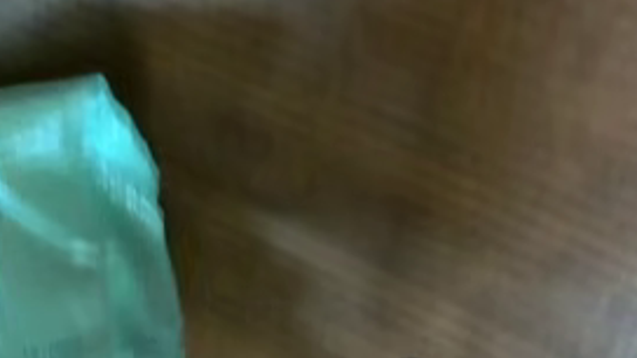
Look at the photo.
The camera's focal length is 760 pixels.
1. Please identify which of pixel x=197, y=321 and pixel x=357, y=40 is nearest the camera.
pixel x=357, y=40
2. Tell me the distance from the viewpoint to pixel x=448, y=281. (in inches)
roughly 4.0 inches
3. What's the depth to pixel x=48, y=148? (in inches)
roughly 3.6 inches
